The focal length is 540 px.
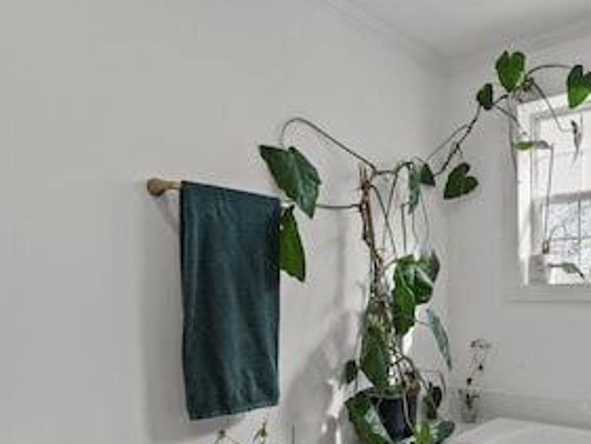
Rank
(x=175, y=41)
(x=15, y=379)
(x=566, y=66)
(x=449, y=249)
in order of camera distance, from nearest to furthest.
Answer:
1. (x=15, y=379)
2. (x=175, y=41)
3. (x=566, y=66)
4. (x=449, y=249)

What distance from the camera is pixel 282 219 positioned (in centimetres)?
217

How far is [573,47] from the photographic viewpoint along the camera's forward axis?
2538 millimetres

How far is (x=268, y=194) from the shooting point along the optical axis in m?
2.27

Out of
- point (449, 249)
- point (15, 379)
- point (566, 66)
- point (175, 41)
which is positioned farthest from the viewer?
point (449, 249)

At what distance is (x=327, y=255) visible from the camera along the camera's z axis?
2.45 meters

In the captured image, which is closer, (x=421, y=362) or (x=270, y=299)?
(x=270, y=299)

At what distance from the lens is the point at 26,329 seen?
5.62 feet

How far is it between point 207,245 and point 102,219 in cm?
32

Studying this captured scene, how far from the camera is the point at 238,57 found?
2.27 meters

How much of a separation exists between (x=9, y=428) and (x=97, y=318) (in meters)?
0.36

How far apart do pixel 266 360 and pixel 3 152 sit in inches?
40.1

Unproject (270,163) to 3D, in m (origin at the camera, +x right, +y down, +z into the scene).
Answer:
(-0.07, -0.22, 2.24)

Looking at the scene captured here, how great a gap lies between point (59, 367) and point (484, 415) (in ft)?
6.61

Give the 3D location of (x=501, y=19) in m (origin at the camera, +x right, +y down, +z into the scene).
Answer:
(1.02, -0.98, 2.60)

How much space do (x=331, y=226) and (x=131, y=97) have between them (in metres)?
0.93

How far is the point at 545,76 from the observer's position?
2.65m

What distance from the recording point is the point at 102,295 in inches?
72.7

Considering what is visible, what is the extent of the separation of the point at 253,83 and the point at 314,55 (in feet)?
1.21

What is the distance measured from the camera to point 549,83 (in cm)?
264

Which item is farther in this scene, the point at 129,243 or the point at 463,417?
the point at 463,417

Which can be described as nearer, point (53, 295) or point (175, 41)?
point (53, 295)

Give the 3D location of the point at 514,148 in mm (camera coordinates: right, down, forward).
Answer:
(1163, -396, 2739)
